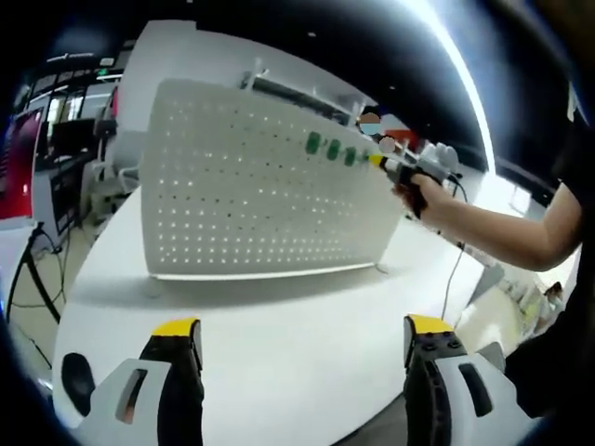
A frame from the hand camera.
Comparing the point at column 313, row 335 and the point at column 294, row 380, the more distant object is the point at column 313, row 335.
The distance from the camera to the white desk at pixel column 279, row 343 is 11.7 inches.
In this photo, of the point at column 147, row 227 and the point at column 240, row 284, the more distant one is the point at column 240, row 284.
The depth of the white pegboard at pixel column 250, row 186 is 13.4 inches.
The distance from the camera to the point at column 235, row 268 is 16.0 inches.
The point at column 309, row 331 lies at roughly 13.4 inches from the camera.
